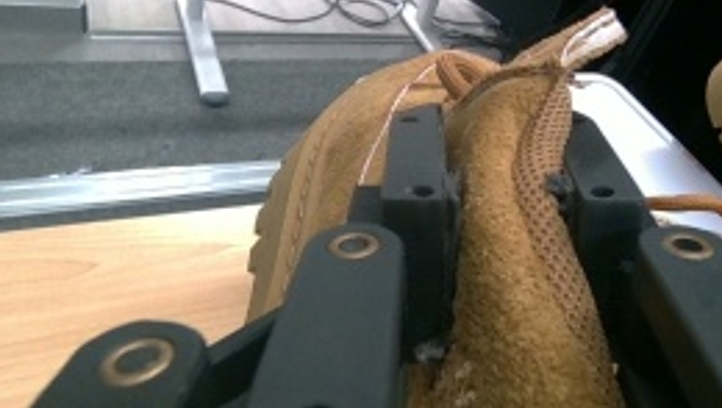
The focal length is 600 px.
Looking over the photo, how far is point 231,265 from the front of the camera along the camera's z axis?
473 millimetres

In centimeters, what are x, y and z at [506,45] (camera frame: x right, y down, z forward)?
(49.7, -53.9, 197.0)

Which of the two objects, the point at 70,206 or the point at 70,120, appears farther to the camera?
the point at 70,120

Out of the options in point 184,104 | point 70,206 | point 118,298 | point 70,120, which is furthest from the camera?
point 184,104

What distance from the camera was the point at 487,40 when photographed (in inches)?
82.63

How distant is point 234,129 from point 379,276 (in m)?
1.48

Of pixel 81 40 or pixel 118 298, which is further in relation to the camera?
pixel 81 40

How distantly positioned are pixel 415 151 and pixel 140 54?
1658mm

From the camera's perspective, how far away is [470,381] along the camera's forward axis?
0.08 metres

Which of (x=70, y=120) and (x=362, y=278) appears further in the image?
(x=70, y=120)

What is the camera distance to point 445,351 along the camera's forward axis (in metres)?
0.09

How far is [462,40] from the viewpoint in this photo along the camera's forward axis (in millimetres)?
2067

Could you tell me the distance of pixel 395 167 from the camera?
0.301 ft

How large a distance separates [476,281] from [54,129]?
4.766 ft

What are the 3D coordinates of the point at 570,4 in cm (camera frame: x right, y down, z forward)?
(61.0, -58.3, 165.0)

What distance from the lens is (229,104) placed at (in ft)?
5.13

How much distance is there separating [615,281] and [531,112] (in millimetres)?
31

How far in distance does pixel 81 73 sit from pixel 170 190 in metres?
0.42

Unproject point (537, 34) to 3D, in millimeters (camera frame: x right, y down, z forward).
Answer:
(546, -525, 1776)

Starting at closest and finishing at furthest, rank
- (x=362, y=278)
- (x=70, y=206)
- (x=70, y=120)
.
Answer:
1. (x=362, y=278)
2. (x=70, y=206)
3. (x=70, y=120)

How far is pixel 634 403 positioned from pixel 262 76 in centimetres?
167.5

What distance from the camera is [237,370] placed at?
0.07 meters

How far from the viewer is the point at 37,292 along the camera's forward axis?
425 millimetres
